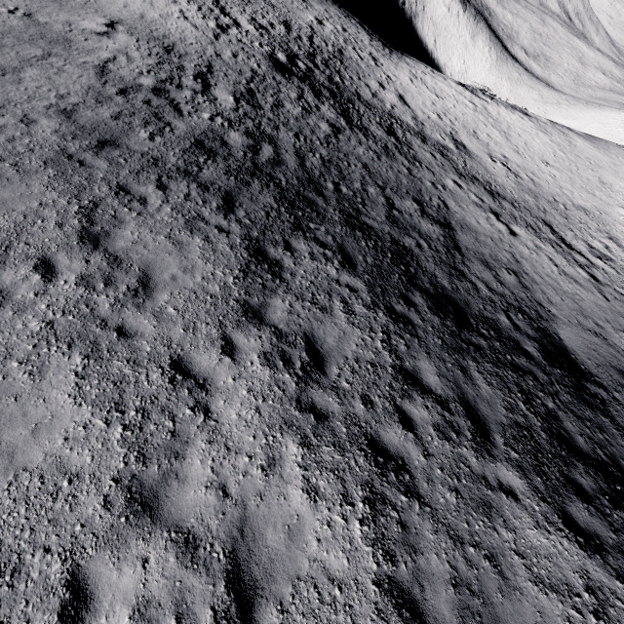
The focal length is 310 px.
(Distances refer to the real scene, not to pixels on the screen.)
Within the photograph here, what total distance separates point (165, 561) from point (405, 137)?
24.2 m

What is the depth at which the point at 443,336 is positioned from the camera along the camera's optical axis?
9141 mm

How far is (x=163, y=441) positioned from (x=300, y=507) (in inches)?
97.7

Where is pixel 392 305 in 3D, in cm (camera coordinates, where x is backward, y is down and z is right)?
(-928, -19, 239)

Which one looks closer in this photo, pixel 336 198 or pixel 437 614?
pixel 437 614

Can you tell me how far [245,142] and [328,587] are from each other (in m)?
14.0

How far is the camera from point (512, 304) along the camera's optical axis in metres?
12.0

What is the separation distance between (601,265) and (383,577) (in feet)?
71.0

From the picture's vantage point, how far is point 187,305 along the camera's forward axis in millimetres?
6977

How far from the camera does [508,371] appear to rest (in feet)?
29.5

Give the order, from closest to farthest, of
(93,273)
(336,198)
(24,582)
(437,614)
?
(24,582)
(437,614)
(93,273)
(336,198)

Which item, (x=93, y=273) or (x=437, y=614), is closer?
(x=437, y=614)

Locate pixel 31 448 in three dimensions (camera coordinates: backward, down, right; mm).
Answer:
(-4523, 1986, -4064)

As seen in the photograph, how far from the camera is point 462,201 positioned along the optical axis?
18172mm

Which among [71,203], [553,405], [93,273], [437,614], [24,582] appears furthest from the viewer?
[553,405]

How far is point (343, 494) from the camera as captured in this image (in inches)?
209

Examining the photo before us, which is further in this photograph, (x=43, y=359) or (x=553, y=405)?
(x=553, y=405)

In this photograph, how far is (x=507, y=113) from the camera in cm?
3066

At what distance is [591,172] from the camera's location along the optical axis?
89.7 ft

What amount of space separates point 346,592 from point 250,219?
29.6 ft

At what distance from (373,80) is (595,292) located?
2224cm

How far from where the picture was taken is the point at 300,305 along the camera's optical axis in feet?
26.6

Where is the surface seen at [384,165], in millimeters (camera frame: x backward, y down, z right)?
(-16922, -7959, 3940)
